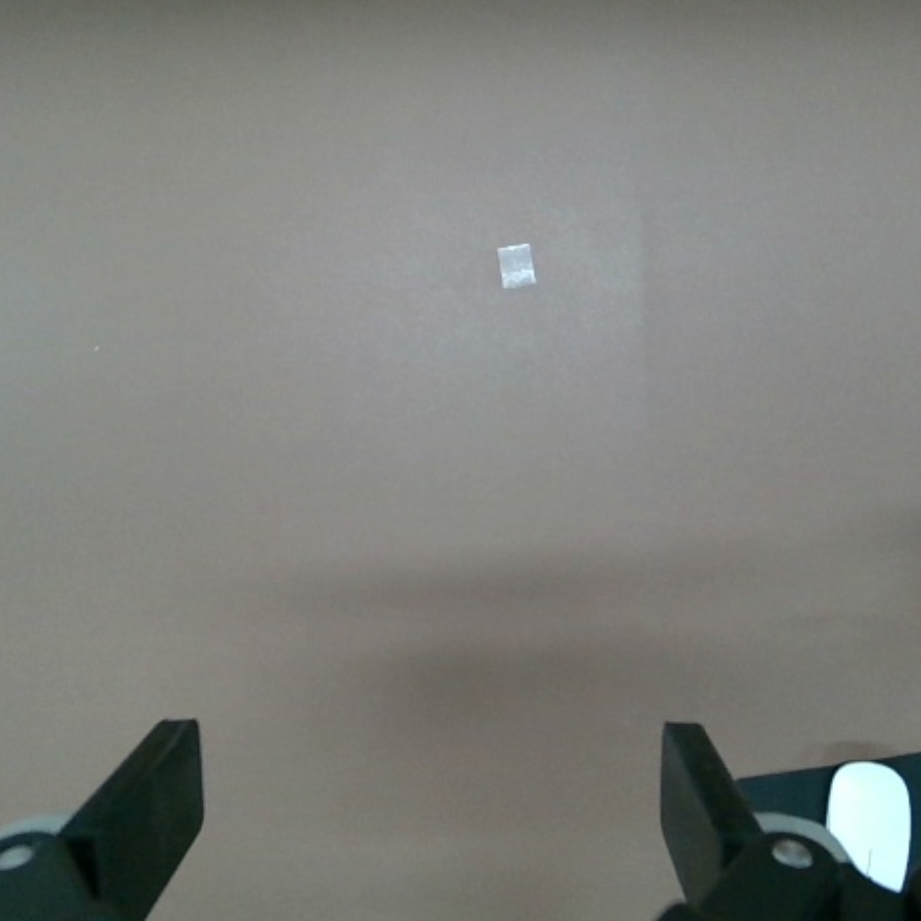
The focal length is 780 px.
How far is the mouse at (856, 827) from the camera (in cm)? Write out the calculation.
True span ≈ 6.0 cm
Edge pixels: (827, 827), (909, 827)
Span in the image = 909 - 827 = 82 px
Distance from the camera = focal length · true span / span in the image = 780 · 6.0 / 82 = 57.1 cm
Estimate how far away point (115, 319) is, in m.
0.591
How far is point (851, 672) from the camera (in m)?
0.577
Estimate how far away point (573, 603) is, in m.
0.585
